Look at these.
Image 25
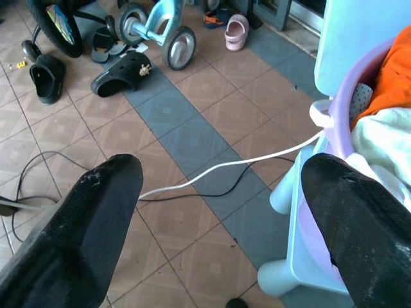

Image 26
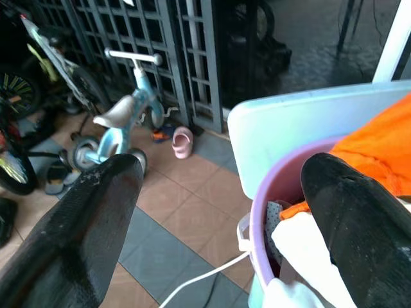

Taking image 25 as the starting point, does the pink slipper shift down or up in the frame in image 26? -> down
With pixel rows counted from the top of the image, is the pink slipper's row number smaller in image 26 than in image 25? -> no
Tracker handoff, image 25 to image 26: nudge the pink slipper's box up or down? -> down
